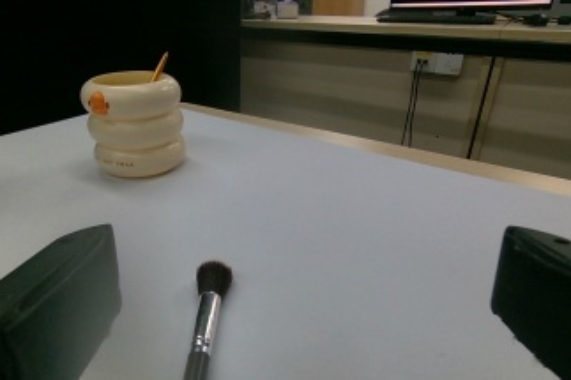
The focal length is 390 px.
Is there more horizontal room between the cup and the left edge of the photo than between it and the right edge?

No

Measured horizontally, which side edge of the photo is a longer distance from the cup: right or left?

Right

